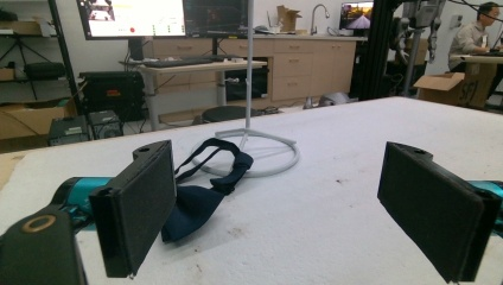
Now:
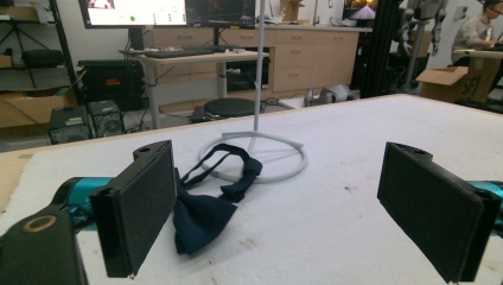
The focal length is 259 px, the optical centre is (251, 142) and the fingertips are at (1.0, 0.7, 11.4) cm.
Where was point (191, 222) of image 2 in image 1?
[178, 211]
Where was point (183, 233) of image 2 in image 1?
[169, 222]
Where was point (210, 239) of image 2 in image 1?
[196, 227]
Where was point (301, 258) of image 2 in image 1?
[289, 245]
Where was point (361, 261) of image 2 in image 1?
[349, 248]
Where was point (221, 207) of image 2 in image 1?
[208, 196]
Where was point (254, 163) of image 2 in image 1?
[244, 157]
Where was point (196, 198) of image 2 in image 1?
[183, 189]
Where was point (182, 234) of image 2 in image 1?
[168, 224]
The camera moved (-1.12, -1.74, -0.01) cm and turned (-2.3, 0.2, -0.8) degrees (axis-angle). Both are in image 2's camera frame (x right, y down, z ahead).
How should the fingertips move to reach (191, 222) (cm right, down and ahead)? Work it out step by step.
In image 1: (178, 211)
Lens distortion: small
Corrected for the turn = (178, 211) rotated by (2.3, -0.2, 0.8) degrees = (177, 199)
Parallax in y = 199 − 222 = -23 px
Pixels from centre = 199 − 142 = 57 px
Depth = (focal length × move down − pixels from centre × move ahead) / parallax = (259 × (-1.74) − 57 × (-0.01)) / (-23) = (-450.66 − (-0.57)) / (-23) = -450.09 / (-23) = 19.6 cm
Right of the camera = (x − centre x) × depth / focal length = (191 − 251) × 19.6 / 259 = -4.5 cm
Down from the camera = (y − centre y) × depth / focal length = (222 − 142) × 19.6 / 259 = 6.1 cm
Offset = (right, down, depth) − fingertips = (-4.5, 6.1, 19.6) − (1.0, 0.7, 11.4) = (-5.5, 5.4, 8.2) cm
Between the fingers? no
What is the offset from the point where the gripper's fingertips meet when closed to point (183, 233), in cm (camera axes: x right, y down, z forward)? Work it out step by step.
In image 1: (169, 222)
Lens distortion: small
Corrected for the turn = (169, 222) rotated by (2.3, -0.2, 0.8) degrees = (168, 210)
Parallax in y = 210 − 233 = -23 px
Pixels from centre = 210 − 142 = 68 px
Depth = (focal length × move down − pixels from centre × move ahead) / parallax = (259 × (-1.74) − 68 × (-0.01)) / (-23) = (-450.66 − (-0.68)) / (-23) = -449.98 / (-23) = 19.6 cm
Right of the camera = (x − centre x) × depth / focal length = (183 − 251) × 19.6 / 259 = -5.1 cm
Down from the camera = (y − centre y) × depth / focal length = (233 − 142) × 19.6 / 259 = 6.9 cm
Offset = (right, down, depth) − fingertips = (-5.1, 6.9, 19.6) − (1.0, 0.7, 11.4) = (-6.1, 6.2, 8.2) cm
Between the fingers? no
